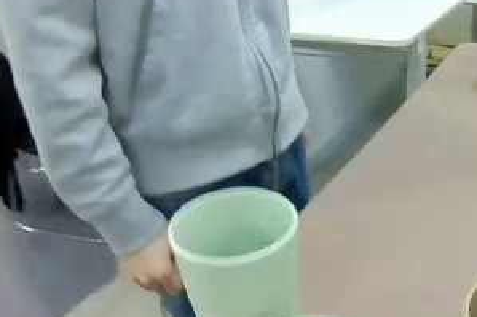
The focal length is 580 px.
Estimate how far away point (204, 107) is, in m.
0.691
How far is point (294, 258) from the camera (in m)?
0.384
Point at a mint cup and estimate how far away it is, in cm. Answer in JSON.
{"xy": [232, 236], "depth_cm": 42.1}
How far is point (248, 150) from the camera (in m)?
0.757
